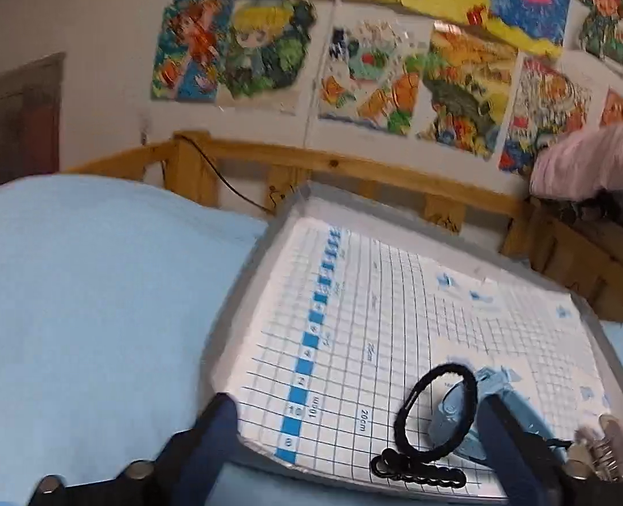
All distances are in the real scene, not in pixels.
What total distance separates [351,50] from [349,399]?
0.94m

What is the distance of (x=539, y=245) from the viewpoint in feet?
2.85

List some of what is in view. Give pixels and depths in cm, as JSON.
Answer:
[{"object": "wooden bed rail", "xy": [364, 169], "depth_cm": 94.5}, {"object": "white grid board", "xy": [421, 318], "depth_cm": 25.1}, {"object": "small blue box", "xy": [449, 418], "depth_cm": 14.9}]

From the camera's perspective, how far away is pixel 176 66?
0.94 meters

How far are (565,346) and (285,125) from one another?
35.61 inches

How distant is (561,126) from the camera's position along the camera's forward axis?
2.684ft

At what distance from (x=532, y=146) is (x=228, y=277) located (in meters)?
1.00

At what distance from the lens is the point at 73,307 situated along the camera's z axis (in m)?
0.17

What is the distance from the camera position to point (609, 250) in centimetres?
57.4

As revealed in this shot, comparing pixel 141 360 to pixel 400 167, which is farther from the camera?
pixel 400 167

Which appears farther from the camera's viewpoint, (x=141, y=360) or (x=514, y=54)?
(x=514, y=54)

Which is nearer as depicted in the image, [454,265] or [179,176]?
[454,265]

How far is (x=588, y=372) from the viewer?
0.23m

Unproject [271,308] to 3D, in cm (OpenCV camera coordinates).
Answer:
(-2.5, 3.5, 22.3)

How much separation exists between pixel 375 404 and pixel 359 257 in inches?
5.54

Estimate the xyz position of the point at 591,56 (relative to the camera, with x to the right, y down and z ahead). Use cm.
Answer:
(80.9, -66.0, 70.3)

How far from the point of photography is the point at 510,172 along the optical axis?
90.9 cm

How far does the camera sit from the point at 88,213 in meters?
0.23
